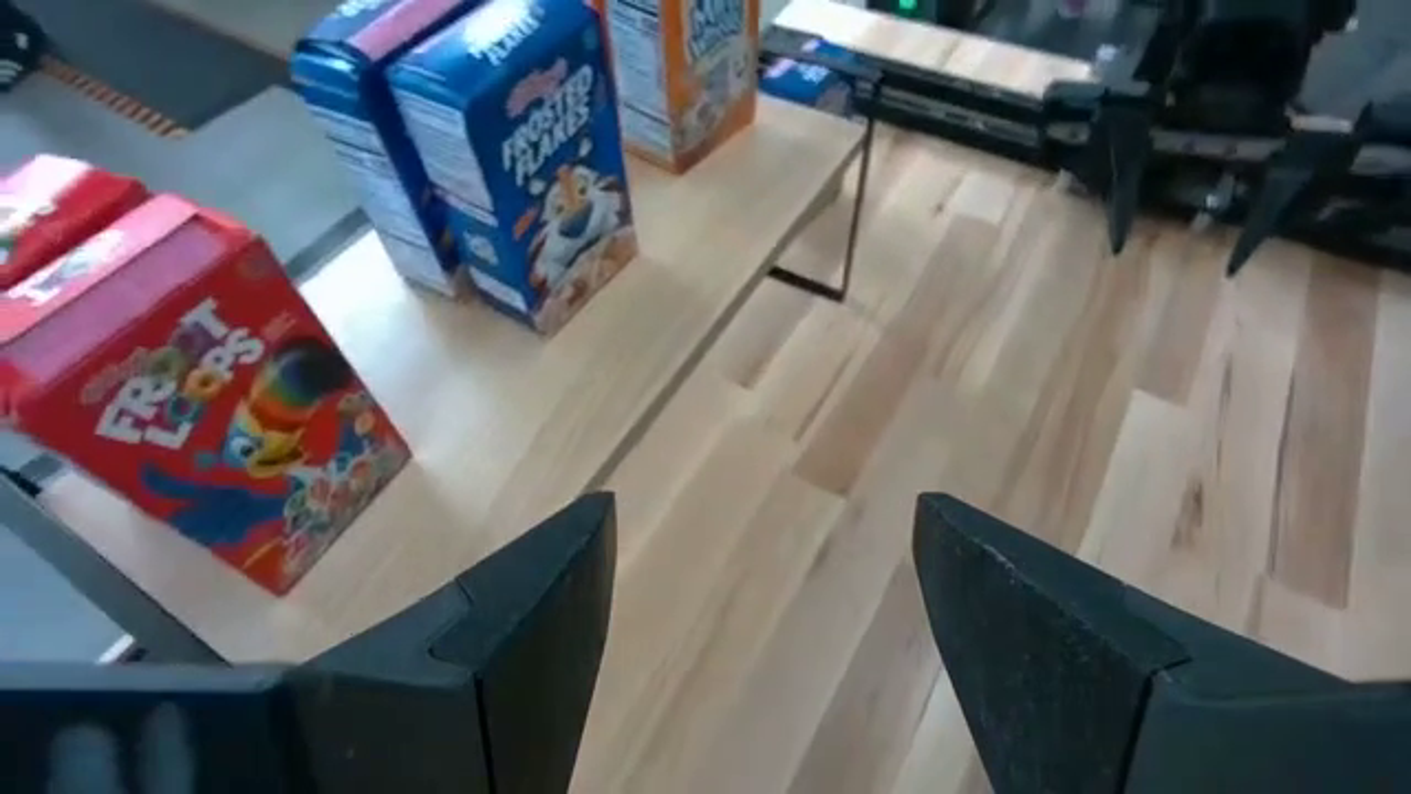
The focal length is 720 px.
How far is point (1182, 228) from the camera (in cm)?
56.9
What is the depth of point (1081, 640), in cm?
6.6
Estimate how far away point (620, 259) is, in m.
0.351
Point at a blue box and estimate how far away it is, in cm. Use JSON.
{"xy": [501, 87], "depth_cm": 24.7}
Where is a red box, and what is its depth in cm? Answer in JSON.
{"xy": [179, 378], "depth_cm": 19.8}
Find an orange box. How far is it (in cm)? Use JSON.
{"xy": [684, 40], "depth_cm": 34.1}
